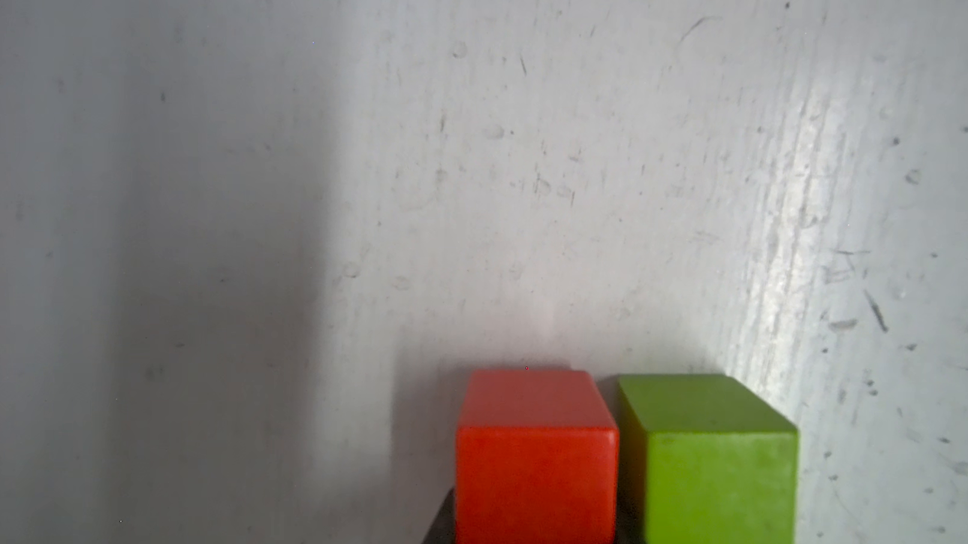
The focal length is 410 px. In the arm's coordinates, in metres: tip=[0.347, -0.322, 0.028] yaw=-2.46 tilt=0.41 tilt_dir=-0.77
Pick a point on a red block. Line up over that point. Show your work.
Red block: pixel (535, 492)
Where the gripper would land: (531, 502)
Gap right in the image ≈ 0.002 m
Gap up in the image ≈ 0.015 m
Image right, in the arm's axes = (cos(yaw), sin(yaw)) = (cos(-2.46), sin(-2.46)) = (-0.777, -0.630)
Image up, in the arm's axes = (-sin(yaw), cos(yaw)) = (0.630, -0.777)
Move = gap right × image right + gap up × image up = 0.002 × (-0.777, -0.630) + 0.015 × (0.630, -0.777) = (0.008, -0.013) m
Target = tip + move = (0.347, -0.322) + (0.008, -0.013) = (0.355, -0.335) m
Distance to move = √(0.008² + (-0.013)²) = 0.015 m
Lined up before the move (within 0.02 m)? 0.015 < 0.02, so yes
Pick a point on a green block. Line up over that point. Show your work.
Green block: pixel (707, 442)
Where the gripper would land: (531, 502)
Gap right in the image ≈ 0.035 m
Gap up in the image ≈ 0.022 m
Image right, in the arm's axes = (cos(yaw), sin(yaw)) = (cos(-2.46), sin(-2.46)) = (-0.777, -0.630)
Image up, in the arm's axes = (-sin(yaw), cos(yaw)) = (0.630, -0.777)
Move = gap right × image right + gap up × image up = 0.035 × (-0.777, -0.630) + 0.022 × (0.630, -0.777) = (-0.013, -0.039) m
Target = tip + move = (0.347, -0.322) + (-0.013, -0.039) = (0.334, -0.361) m
Distance to move = √((-0.013)² + (-0.039)²) = 0.041 m
Lined up before the move (within 0.02 m)? 0.041 ≥ 0.02, so no
